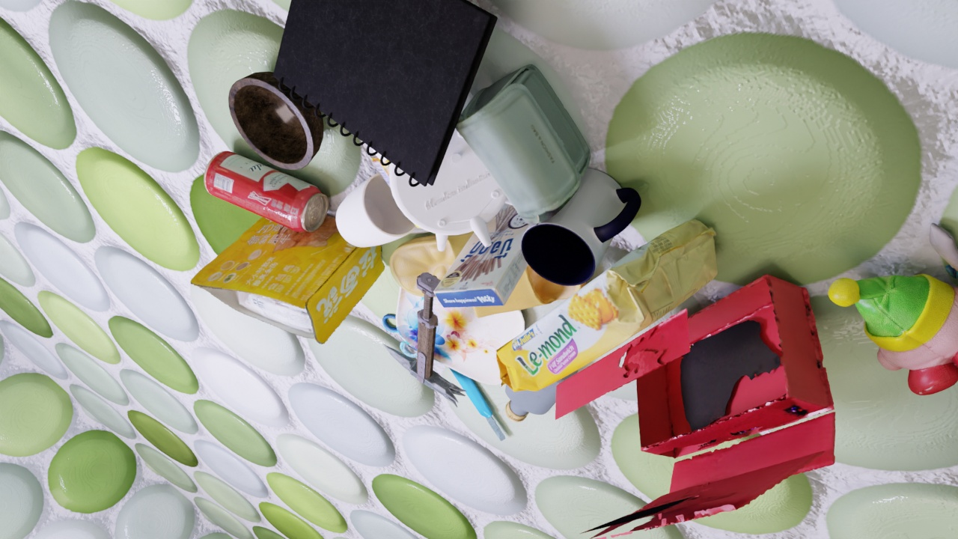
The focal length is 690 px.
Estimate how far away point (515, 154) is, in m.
0.62
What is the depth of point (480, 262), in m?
0.72
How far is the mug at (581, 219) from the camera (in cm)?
68.6
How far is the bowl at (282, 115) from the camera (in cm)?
82.3
